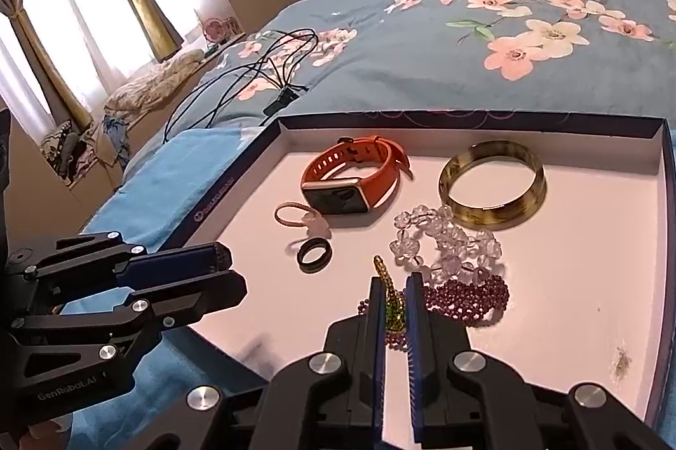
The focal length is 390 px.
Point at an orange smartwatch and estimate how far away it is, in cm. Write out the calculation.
Location: (331, 195)
Edge pixels: (316, 210), (387, 139)
Span in the image = √((387 − 316)² + (210 − 139)²) = 100 px
Actual span ≈ 6.6 cm
Depth = focal length × actual span / span in the image = 390 × 6.6 / 100 = 25.7 cm
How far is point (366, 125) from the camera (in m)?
0.282
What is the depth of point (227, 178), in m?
0.291
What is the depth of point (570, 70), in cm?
38.9
